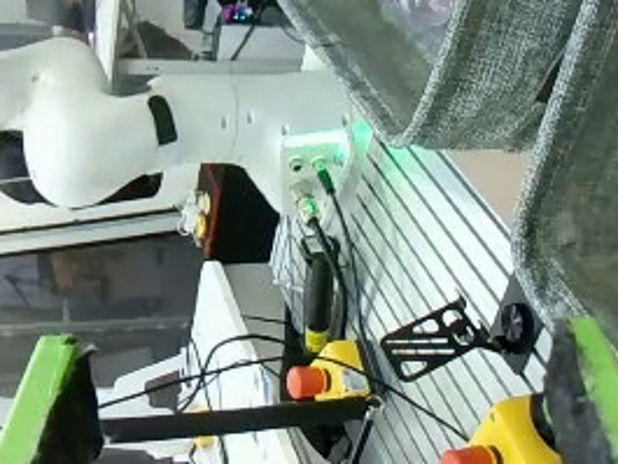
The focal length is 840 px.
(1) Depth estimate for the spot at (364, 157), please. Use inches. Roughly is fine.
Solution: 40
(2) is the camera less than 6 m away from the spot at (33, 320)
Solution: yes
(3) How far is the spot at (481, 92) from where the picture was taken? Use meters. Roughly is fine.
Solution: 0.39
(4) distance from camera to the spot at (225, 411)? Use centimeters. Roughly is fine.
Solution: 77
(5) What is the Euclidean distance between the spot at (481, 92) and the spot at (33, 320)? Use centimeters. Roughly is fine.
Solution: 371
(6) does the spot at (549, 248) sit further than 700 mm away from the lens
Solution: no
